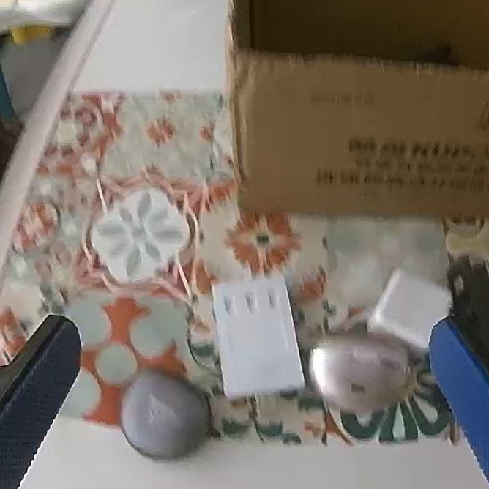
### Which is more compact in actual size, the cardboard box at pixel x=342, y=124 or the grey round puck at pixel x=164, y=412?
grey round puck

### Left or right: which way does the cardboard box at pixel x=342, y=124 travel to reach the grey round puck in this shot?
left

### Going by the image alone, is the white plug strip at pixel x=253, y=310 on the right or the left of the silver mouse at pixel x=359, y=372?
left

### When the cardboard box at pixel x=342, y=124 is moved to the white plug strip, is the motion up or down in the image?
down

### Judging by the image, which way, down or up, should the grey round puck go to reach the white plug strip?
up

